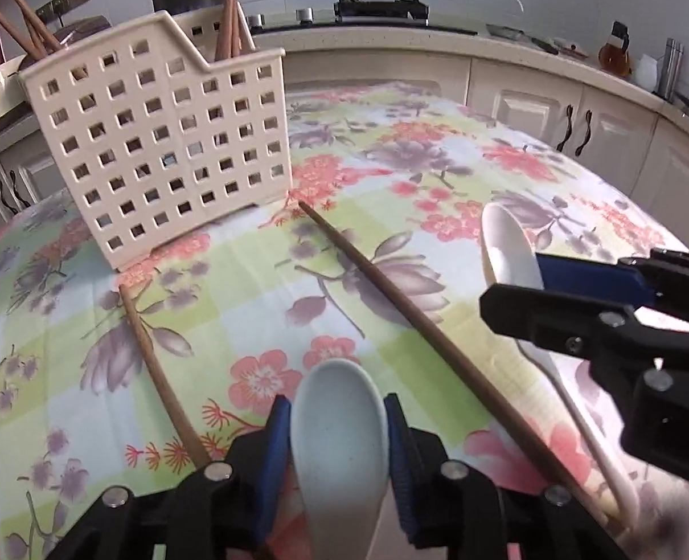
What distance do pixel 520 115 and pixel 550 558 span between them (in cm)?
81.1

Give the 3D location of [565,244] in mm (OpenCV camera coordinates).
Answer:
(159, -30, 217)

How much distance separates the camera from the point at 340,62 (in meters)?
0.56

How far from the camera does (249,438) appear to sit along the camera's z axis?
0.304ft

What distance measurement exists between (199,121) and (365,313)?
0.14 metres

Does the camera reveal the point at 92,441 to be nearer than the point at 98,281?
Yes

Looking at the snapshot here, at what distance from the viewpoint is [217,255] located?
0.683 ft

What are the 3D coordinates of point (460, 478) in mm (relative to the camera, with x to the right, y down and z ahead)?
(28, 46, 70)

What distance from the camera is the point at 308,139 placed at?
0.34 meters

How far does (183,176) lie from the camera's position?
7.59 inches

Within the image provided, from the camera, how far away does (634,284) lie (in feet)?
0.33

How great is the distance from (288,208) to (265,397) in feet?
0.47

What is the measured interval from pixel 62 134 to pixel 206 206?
0.11 m

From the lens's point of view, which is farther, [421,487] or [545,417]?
[545,417]

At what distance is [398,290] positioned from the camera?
180 mm

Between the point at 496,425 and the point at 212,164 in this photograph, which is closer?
the point at 496,425

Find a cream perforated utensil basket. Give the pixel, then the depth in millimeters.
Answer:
(156,144), 170 millimeters

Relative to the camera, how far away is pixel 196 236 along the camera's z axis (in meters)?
0.22

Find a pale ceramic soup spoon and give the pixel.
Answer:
(340, 429)

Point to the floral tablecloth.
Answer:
(25, 343)
